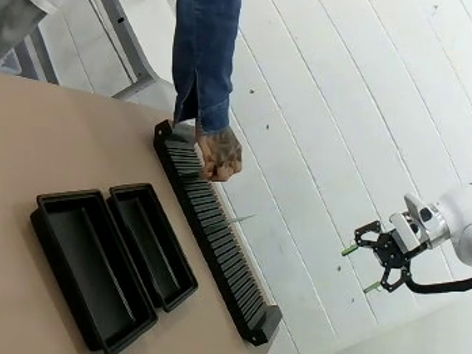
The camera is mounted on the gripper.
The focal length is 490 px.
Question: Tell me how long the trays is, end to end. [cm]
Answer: 19.2

